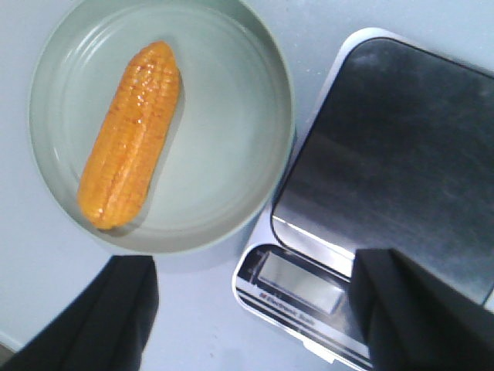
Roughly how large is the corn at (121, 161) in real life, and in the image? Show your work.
Real size ≈ 13.2 cm
Edges: (100, 228), (162, 41)
Size in the image = √((162 − 100)² + (228 − 41)²) = 197 px
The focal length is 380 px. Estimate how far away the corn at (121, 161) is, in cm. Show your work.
Depth = focal length × real size / size in the image = 380 × 13.2 / 197 = 25.5 cm
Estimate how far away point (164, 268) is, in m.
0.298
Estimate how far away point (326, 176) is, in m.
0.234
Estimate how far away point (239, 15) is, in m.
0.257
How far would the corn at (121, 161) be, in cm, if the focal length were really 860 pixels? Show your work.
Depth = focal length × real size / size in the image = 860 × 13.2 / 197 = 57.6 cm
